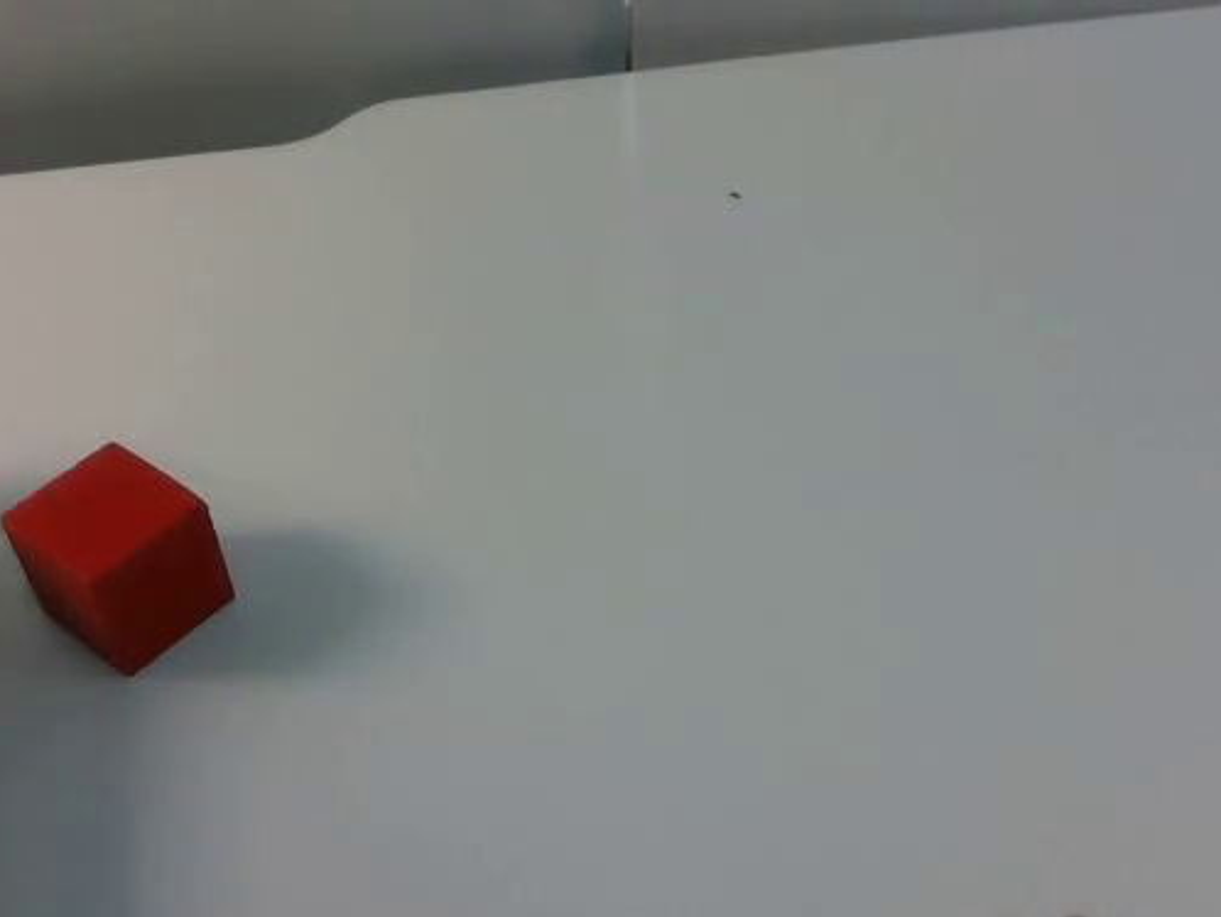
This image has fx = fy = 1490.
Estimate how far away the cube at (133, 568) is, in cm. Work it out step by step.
Actual span ≈ 6.9 cm
Edge pixels: (62, 473), (184, 636)
Span in pixels = sqrt((184 - 62)^2 + (636 - 473)^2) = 204 px
Distance from the camera = focal length * actual span / span in pixels = 1490 * 6.9 / 204 = 50.4 cm
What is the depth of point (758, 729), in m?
0.482
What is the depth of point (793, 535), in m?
0.536
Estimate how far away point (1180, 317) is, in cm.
59.6
